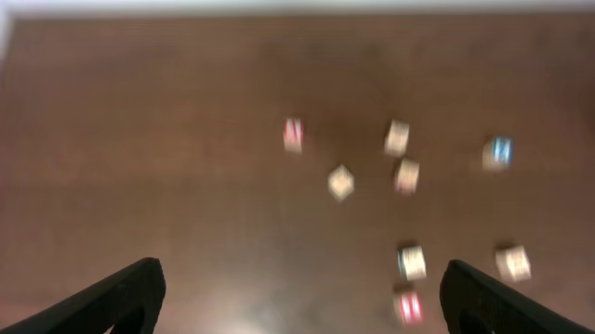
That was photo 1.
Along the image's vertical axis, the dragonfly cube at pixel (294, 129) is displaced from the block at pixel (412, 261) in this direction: up.
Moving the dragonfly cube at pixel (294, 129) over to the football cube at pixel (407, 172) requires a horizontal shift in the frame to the right.
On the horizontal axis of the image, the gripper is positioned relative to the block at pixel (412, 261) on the left.
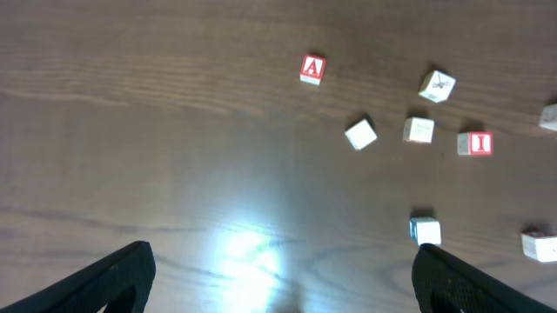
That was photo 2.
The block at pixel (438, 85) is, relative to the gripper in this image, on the right.
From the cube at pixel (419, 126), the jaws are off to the left as seen in the photo.
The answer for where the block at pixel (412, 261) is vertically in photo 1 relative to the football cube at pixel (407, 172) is down.
